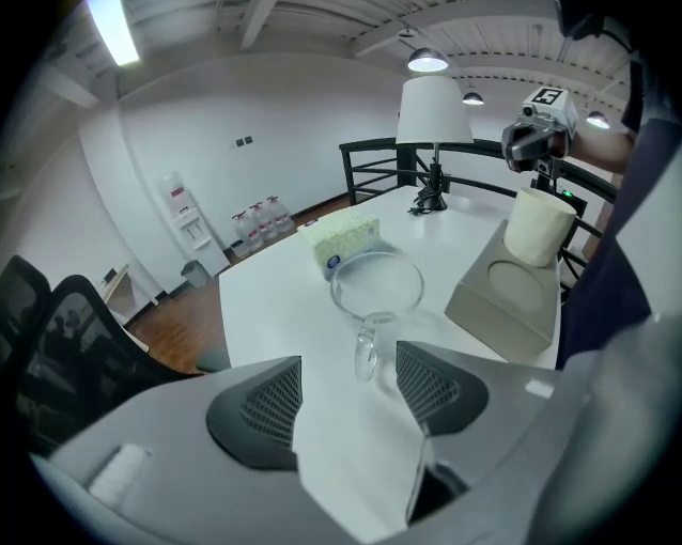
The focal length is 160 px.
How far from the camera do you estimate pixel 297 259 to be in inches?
14.11

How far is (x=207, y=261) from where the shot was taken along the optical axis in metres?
1.715

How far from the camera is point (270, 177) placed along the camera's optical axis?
199.2cm

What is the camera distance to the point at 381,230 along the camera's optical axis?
1.279 feet

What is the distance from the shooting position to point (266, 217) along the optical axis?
6.861 feet

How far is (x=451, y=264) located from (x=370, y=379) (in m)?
0.244

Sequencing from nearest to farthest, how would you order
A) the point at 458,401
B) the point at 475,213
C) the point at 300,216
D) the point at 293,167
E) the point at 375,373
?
the point at 458,401 < the point at 375,373 < the point at 475,213 < the point at 293,167 < the point at 300,216

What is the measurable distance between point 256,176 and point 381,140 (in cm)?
177.2

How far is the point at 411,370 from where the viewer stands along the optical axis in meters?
0.079

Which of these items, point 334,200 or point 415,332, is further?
point 334,200

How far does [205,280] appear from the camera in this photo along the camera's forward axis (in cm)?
175.1

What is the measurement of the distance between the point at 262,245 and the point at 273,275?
2104 millimetres

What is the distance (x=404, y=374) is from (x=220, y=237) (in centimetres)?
264.7

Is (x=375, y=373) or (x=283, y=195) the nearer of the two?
(x=375, y=373)

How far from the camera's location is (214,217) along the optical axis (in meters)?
1.817

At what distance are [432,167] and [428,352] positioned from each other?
1.721 feet

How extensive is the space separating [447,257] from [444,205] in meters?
0.261

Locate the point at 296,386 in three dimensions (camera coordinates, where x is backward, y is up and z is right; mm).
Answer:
(-83, -68, -27)

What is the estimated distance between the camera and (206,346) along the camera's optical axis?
41.99 inches

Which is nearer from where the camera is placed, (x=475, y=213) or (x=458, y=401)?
(x=458, y=401)

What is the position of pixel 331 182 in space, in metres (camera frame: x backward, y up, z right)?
(-2.508, 1.524, -0.160)

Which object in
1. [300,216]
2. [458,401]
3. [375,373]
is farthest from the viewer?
[300,216]

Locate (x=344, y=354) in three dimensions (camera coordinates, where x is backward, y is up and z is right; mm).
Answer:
(-187, -101, 4)
